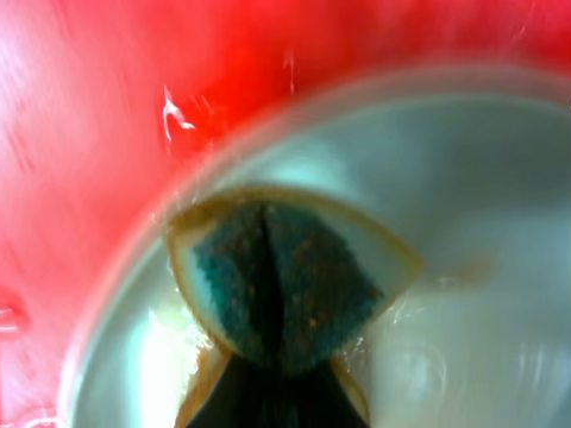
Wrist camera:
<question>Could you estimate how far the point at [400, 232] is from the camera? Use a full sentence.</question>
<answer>In camera coordinates, the point at [400, 232] has a depth of 107 millimetres.</answer>
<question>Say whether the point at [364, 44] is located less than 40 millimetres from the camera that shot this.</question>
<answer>no</answer>
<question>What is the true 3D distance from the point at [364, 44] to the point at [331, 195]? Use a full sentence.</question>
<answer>The segment joining the point at [364, 44] and the point at [331, 195] has a length of 38 millimetres.</answer>
